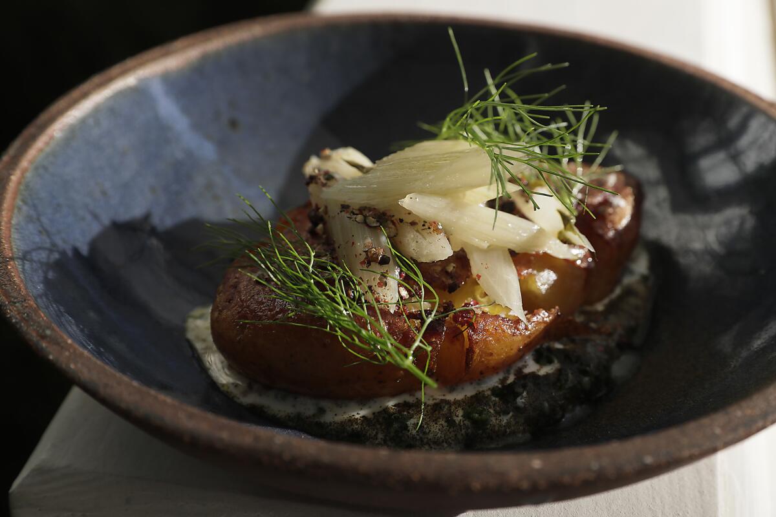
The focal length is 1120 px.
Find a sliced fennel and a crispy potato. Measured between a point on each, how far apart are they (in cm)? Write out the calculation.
Sliced fennel: pixel (416, 174), depth ≈ 27.8 cm
Crispy potato: pixel (447, 337), depth ≈ 27.1 cm
Difference across the image ≈ 4.1 cm
Depth difference = 27.8 − 27.1 = 0.7 cm
Distance = √(difference across the image² + depth difference²) = √(4.1² + 0.7²) = 4.2 cm
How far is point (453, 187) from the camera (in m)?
0.276
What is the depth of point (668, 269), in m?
0.327
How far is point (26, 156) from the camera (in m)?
0.290
